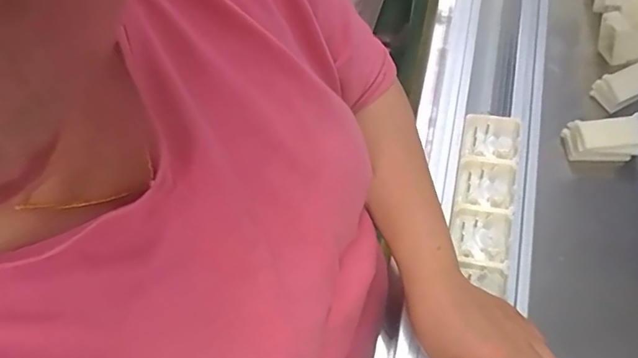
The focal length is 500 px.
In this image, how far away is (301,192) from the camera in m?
0.285

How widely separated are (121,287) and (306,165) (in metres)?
0.121

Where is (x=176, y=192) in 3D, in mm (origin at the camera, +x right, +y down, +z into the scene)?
(-67, 6, 234)

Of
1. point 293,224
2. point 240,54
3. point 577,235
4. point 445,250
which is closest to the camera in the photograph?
point 240,54

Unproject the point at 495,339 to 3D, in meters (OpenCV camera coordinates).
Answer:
(0.124, 0.113, 0.348)

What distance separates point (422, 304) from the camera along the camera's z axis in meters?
0.369

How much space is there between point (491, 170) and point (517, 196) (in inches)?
1.33

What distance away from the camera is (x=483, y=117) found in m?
0.486

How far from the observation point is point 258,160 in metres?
0.263

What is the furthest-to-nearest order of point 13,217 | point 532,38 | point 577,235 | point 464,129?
point 577,235
point 532,38
point 464,129
point 13,217

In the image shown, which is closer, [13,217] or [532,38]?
[13,217]

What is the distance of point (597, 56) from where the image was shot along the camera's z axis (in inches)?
26.71

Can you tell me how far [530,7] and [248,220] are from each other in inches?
18.45

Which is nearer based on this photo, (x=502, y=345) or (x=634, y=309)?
(x=502, y=345)

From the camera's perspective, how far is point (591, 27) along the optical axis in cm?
70.5

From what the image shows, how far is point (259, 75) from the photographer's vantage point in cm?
25.6

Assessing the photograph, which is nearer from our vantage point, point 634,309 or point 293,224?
point 293,224

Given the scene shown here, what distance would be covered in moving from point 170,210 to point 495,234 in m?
0.315

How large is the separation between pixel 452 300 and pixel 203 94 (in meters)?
0.235

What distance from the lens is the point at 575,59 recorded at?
2.275ft

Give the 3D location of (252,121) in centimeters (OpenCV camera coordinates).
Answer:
(-3.5, -3.0, 26.0)

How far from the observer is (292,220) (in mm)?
281

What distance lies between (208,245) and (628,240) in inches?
22.25
